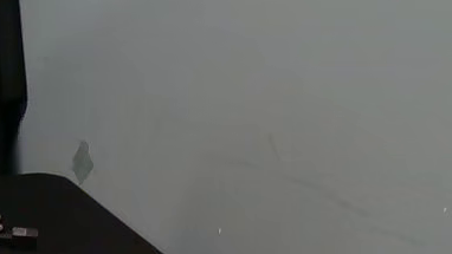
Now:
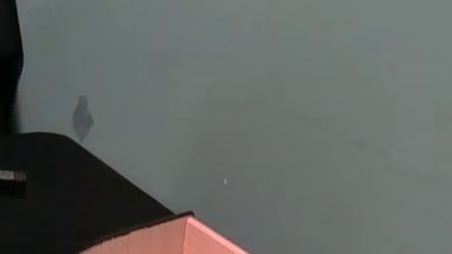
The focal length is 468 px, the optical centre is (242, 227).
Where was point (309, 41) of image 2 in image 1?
[301, 111]
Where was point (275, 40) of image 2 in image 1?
[269, 107]
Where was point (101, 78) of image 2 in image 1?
[103, 127]
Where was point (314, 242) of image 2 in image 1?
out of view
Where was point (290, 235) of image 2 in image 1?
out of view
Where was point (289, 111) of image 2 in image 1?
[281, 171]
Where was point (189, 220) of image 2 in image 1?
out of view
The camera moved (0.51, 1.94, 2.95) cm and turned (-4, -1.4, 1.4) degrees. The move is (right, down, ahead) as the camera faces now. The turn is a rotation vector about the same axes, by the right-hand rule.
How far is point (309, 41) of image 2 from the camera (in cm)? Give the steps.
Same point in image 1: (301, 111)
Lens distortion: small
With the camera's turn undone = (301, 111) rotated by (4, 1.4, -1.4) degrees = (311, 74)
Parallax in y = 74 - 41 = 33 px
Pixels from centre = 74 - 227 = -153 px
Depth = (focal length * move down - pixels from centre * move ahead) / parallax = (468 * 1.94 - (-153) * 2.95) / 33 = (907.92 - (-451.35)) / 33 = 1359.27 / 33 = 41.2 cm
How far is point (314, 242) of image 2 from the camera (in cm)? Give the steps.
Same point in image 1: out of view, so can't triangulate
Depth by eye: about 46.6 cm
